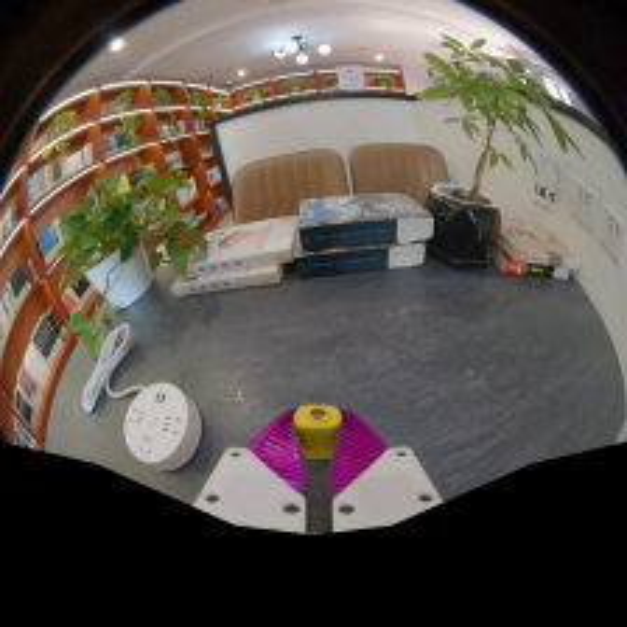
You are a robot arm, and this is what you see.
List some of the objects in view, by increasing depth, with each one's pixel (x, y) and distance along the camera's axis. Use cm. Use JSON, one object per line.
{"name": "white round power strip", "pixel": [163, 426], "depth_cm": 19.3}
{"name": "black book", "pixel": [362, 219], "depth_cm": 32.8}
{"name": "black book", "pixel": [376, 256], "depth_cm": 36.1}
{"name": "white book", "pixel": [267, 275], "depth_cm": 38.1}
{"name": "white book", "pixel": [267, 242], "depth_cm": 39.9}
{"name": "green plant white pot", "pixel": [130, 278], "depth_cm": 41.6}
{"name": "brown leather chair", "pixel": [272, 186], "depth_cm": 76.6}
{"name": "brown leather chair", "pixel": [412, 172], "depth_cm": 79.2}

